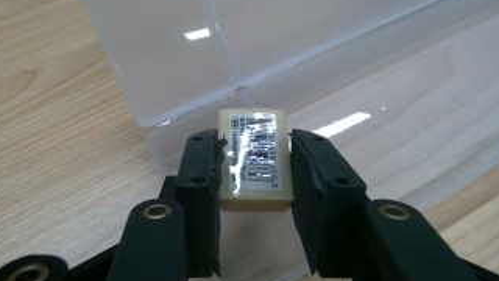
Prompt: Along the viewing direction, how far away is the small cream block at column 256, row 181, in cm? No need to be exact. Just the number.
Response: 10

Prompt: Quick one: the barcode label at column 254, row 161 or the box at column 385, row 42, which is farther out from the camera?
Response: box

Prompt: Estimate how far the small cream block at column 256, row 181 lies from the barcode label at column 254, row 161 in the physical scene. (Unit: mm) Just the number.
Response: 7

